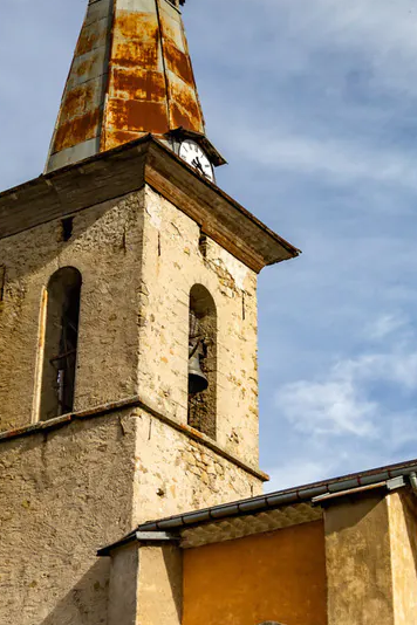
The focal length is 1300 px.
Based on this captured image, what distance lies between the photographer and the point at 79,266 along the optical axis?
19299mm

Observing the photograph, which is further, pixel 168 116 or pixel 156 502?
pixel 168 116

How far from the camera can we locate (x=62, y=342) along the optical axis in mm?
19526

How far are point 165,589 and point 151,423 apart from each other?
8.49 ft

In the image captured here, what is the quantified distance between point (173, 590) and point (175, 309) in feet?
15.1

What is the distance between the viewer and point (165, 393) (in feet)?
59.3

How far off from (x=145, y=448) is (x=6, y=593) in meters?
2.68

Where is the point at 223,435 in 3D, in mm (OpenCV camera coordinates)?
(217, 1827, 19233)

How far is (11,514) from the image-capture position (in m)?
17.9

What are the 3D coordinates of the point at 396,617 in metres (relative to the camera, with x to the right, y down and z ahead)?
(1.93, 3.12, 13.29)

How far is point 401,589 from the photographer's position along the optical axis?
13534 mm

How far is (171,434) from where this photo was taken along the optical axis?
58.5 feet

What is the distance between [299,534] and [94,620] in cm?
294

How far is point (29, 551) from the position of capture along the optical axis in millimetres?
17429

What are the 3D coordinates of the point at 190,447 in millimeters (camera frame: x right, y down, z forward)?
(-252, 1885, 18136)

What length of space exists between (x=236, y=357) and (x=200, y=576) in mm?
5053

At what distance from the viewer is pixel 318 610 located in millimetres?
14656

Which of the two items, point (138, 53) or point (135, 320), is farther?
point (138, 53)

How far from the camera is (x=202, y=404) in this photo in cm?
1952

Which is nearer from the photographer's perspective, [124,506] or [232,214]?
[124,506]

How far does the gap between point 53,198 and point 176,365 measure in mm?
3531
